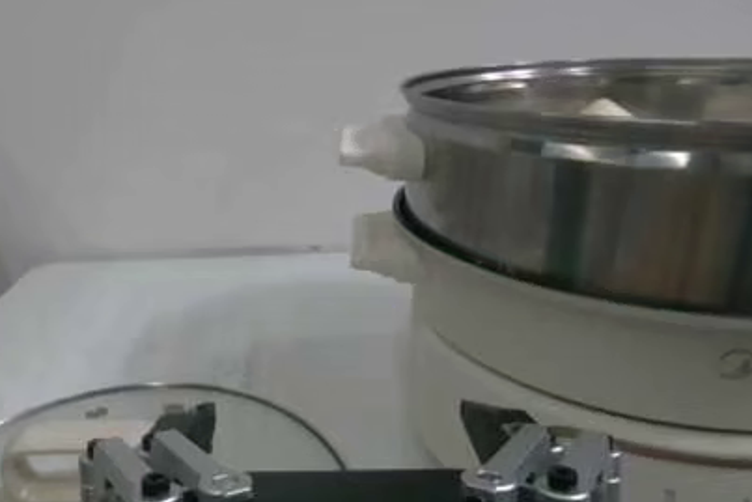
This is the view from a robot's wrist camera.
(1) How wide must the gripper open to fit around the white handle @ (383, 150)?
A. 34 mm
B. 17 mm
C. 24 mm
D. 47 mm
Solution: D. 47 mm
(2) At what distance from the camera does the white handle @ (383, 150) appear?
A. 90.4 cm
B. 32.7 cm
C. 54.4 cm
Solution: B. 32.7 cm
